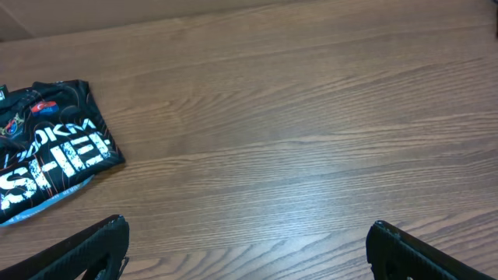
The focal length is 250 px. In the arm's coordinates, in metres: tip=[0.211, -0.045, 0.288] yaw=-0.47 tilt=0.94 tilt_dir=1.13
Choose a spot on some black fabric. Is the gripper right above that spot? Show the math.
Black fabric: at (52, 124)
Going straight down, the gripper lands at: (256, 262)
Error right in the picture ≈ -0.324 m
Error up in the picture ≈ 0.194 m
Picture right, in the arm's axes = (cos(yaw), sin(yaw)) = (cos(-0.47), sin(-0.47)) = (0.892, -0.453)
Picture up, in the arm's axes = (-sin(yaw), cos(yaw)) = (0.453, 0.892)
Move = error right · picture right + error up · picture up = -0.324 · (0.892, -0.453) + 0.194 · (0.453, 0.892) = (-0.201, 0.320) m
New position = tip + move = (0.211, -0.045) + (-0.201, 0.320) = (0.010, 0.275) m
Length of the move = √((-0.201)² + 0.320²) = 0.378 m
Lined up (within 0.02 m)? 0.378 ≥ 0.02, so no
